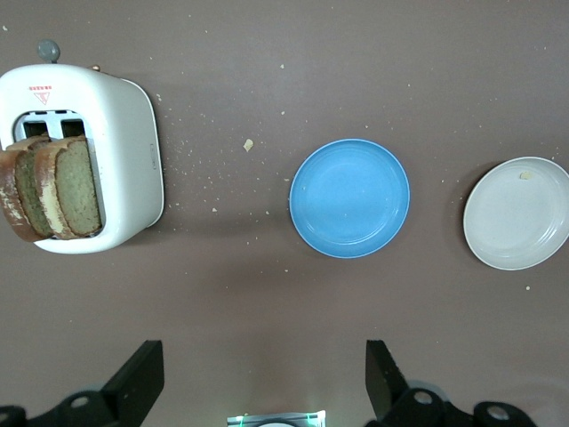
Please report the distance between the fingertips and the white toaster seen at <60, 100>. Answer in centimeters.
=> From the end effector fingertips to the white toaster seen at <60, 100> it is 38.2 cm.
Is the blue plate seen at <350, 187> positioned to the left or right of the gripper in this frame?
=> The blue plate seen at <350, 187> is positioned to the gripper's right.
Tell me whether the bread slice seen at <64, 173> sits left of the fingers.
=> Yep
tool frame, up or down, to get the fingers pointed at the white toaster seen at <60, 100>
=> For pointing at the white toaster seen at <60, 100>, the required vertical shift in the gripper frame is up.
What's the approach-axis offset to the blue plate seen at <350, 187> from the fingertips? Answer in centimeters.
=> Measured along the approach axis, the fingertips are short of the blue plate seen at <350, 187> by 42.4 cm.
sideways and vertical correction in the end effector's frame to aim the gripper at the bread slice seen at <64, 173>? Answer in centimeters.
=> To line the gripper up with the bread slice seen at <64, 173> in its own frame, it should move 22.0 cm left and 9.0 cm up.
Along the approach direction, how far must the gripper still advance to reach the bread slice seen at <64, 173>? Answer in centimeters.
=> Projected onto the approach axis, the distance from the fingertips to the bread slice seen at <64, 173> comes to 19.6 cm.
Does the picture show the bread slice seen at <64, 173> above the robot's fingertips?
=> Yep.
